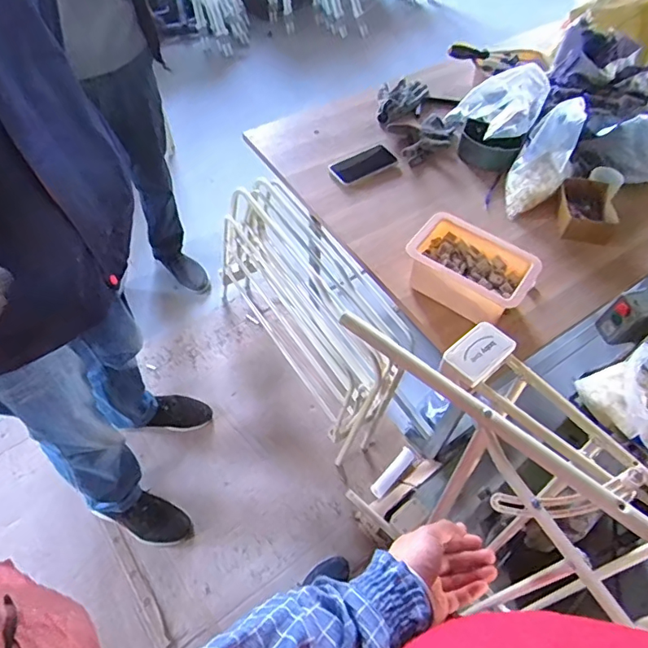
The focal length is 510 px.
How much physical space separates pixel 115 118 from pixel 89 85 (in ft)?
0.294

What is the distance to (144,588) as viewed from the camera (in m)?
1.273

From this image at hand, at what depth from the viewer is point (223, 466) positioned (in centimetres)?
145.6

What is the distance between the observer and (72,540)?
1.331m

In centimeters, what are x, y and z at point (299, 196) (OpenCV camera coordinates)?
(-5.2, -27.8, 110.6)

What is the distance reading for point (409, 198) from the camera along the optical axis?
3.572 ft

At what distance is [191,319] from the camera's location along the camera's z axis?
1.725m

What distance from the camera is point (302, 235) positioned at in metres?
1.369

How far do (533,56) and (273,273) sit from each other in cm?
86.2

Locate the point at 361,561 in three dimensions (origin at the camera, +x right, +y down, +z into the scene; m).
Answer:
(0.098, 0.616, 1.317)

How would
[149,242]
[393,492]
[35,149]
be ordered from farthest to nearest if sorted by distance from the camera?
[149,242]
[393,492]
[35,149]

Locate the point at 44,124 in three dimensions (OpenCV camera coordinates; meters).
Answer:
(-0.325, -0.231, 0.590)

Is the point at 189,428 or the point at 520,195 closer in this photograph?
the point at 520,195

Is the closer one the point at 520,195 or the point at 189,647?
the point at 520,195

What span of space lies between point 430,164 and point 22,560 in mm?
1397

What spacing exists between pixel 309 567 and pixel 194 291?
977 mm

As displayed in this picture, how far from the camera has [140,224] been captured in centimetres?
174.4

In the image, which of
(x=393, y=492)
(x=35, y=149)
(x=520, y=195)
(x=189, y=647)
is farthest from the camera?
(x=393, y=492)

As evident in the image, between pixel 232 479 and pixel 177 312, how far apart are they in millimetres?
614

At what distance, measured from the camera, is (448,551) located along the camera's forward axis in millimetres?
538

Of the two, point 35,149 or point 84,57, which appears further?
point 84,57

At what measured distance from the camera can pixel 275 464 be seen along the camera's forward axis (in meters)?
1.484

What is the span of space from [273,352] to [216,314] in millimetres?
268
